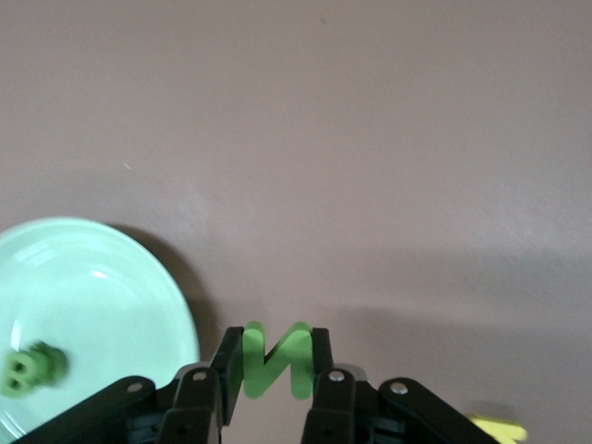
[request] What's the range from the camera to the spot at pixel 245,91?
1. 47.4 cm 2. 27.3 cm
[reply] 2. 27.3 cm
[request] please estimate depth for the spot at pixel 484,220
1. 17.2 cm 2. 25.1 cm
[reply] 2. 25.1 cm
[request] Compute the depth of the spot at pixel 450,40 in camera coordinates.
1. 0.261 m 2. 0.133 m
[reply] 1. 0.261 m
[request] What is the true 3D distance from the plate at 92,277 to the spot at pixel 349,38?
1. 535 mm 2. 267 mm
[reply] 2. 267 mm
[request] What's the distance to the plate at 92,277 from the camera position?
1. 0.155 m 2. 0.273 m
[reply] 2. 0.273 m
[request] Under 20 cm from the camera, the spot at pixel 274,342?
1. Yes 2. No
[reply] 2. No
